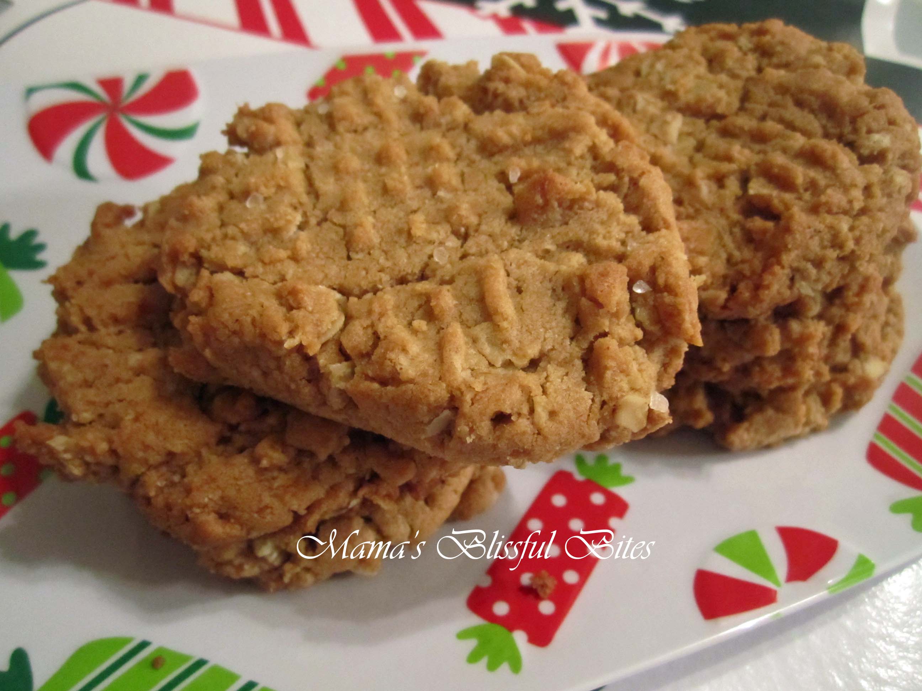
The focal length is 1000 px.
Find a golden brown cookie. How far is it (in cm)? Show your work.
Pixel: (441, 265)
Endpoints: (168, 225), (695, 302)
Size in the image = sqrt((695 - 168)**2 + (302 - 225)**2) = 533 px
Actual size ~ 7.3 cm
Distance = focal length * actual size / size in the image = 1000 * 7.3 / 533 = 13.7 cm
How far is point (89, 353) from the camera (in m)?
0.147
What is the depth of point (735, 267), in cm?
14.9
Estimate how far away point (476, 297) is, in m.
0.132
